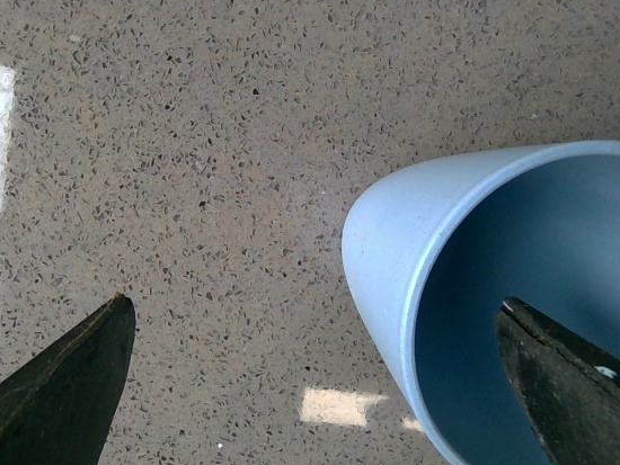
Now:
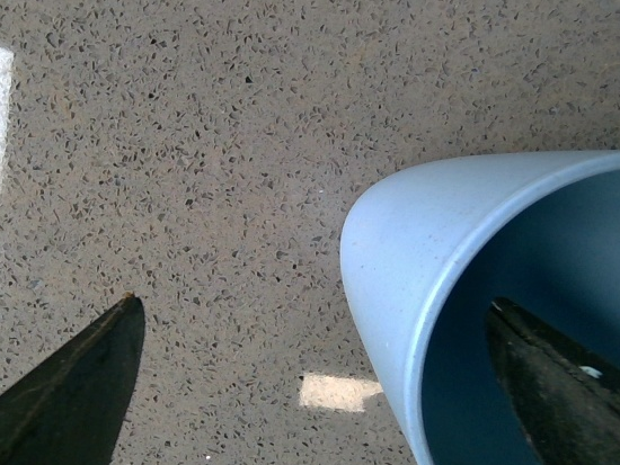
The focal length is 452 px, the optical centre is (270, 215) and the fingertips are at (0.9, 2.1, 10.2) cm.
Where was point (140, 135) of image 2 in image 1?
[157, 143]
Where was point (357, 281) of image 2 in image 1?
[358, 266]
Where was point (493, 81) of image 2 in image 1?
[478, 91]
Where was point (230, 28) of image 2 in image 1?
[239, 46]
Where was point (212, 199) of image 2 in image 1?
[223, 201]
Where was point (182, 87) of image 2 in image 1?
[195, 99]
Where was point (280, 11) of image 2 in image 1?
[284, 30]
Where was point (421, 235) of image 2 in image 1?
[412, 218]
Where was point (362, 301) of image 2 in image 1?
[363, 281]
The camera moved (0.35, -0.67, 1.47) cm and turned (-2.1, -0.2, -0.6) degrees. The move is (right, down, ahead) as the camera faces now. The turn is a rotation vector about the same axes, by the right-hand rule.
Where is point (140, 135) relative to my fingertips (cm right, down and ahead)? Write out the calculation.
In image 1: (157, 143)
Lens distortion: small
With the camera's turn undone = (157, 143) rotated by (2.1, 0.2, 0.6) degrees = (159, 125)
Shift in x = 159 - 140 = 19 px
Pixels from centre = 159 - 270 = -111 px
Depth = (focal length * move right - pixels from centre * move ahead) / shift = (452 * 0.35 - (-111) * 1.47) / 19 = (158.2 - (-163.17)) / 19 = 321.37 / 19 = 16.9 cm
Right of the camera = (x - centre x) * depth / focal length = (140 - 270) * 16.9 / 452 = -4.9 cm
Down from the camera = (y - centre y) * depth / focal length = (135 - 215) * 16.9 / 452 = -3.0 cm
From the fingertips = (right, down, depth) - fingertips = (-4.9, -3.0, 16.9) - (0.9, 2.1, 10.2) = (-5.8, -5.1, 6.7) cm
If I closed now, would that point be between the fingertips? no
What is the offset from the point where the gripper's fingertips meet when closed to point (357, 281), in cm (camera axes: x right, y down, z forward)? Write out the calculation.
In image 1: (358, 266)
Lens distortion: small
With the camera's turn undone = (358, 266) rotated by (2.1, 0.2, 0.6) degrees = (359, 250)
Shift in y = 250 - 281 = -31 px
Pixels from centre = 250 - 215 = 35 px
Depth = (focal length * move down - pixels from centre * move ahead) / shift = (452 * (-0.67) - 35 * 1.47) / (-31) = (-302.84 - 51.45) / (-31) = -354.29 / (-31) = 11.4 cm
Right of the camera = (x - centre x) * depth / focal length = (357 - 270) * 11.4 / 452 = 2.2 cm
Down from the camera = (y - centre y) * depth / focal length = (281 - 215) * 11.4 / 452 = 1.7 cm
From the fingertips = (right, down, depth) - fingertips = (2.2, 1.7, 11.4) - (0.9, 2.1, 10.2) = (1.3, -0.4, 1.2) cm
If I closed now, would that point be between the fingertips? maybe
